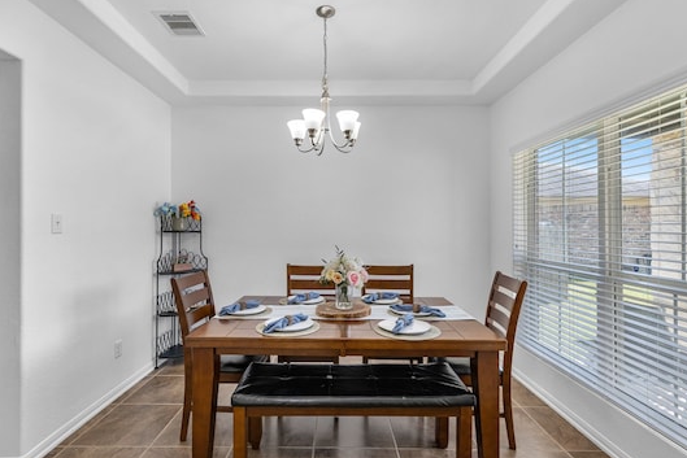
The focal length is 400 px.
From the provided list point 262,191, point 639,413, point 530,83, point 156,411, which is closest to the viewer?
point 639,413

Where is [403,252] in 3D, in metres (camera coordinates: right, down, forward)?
(0.56, 0.22, 3.88)

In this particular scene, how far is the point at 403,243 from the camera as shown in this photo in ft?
12.7

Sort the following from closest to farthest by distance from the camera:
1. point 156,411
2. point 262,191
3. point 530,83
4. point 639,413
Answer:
1. point 639,413
2. point 156,411
3. point 530,83
4. point 262,191

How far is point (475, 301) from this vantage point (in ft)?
12.8

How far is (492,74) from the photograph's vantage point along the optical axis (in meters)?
3.17

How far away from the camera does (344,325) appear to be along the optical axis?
2.08 metres

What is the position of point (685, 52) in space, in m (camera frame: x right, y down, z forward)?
(1.46, -0.76, 1.79)

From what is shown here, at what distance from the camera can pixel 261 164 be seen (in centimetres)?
385

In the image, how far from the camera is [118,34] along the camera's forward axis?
2424mm

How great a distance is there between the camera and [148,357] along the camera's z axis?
338 centimetres

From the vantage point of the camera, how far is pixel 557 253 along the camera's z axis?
2886 millimetres

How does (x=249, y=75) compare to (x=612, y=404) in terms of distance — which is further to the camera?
(x=249, y=75)

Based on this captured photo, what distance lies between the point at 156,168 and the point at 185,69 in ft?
2.92

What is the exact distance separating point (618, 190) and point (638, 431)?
123cm

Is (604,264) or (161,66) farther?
(161,66)

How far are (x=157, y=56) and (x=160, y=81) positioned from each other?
25 cm

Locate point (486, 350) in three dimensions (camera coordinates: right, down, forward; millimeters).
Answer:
(645, 554, 1861)

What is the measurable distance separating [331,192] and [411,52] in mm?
1432

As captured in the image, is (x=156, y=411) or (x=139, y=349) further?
(x=139, y=349)

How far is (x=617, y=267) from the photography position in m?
2.28

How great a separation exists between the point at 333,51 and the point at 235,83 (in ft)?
3.47

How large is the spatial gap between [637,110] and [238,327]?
232 cm
